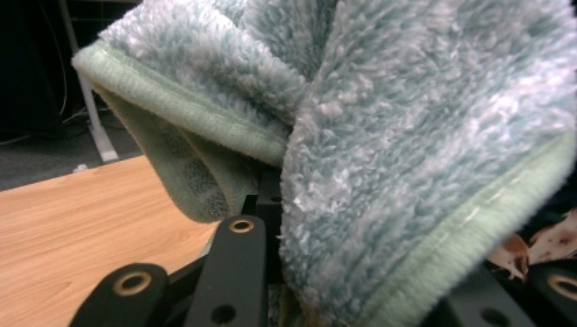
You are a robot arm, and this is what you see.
Q: Camera-to-fluffy towel at (381, 149) range? Answer in a sentence.
A: The fluffy towel at (381, 149) sits 64 mm from the camera.
Q: Tell me the distance between the camera and pixel (380, 21). Answer in a sentence.
A: Seen from the camera, pixel (380, 21) lies at a depth of 61 mm.
Q: How far off is pixel (264, 289) from whoever took this picture? Answer in a sentence.
A: Relative to the camera, pixel (264, 289) sits at a depth of 61 mm.
Q: Of pixel (191, 127) and pixel (91, 113), which sits deeper in the scene? Answer in a sentence.
A: Between pixel (191, 127) and pixel (91, 113), the one lying at greater depth is pixel (91, 113).
Q: Tell me how far into the scene pixel (434, 237) sits, measured from the camera. Answer in a sentence.
A: From the viewpoint of this photo, pixel (434, 237) is 51 mm away.
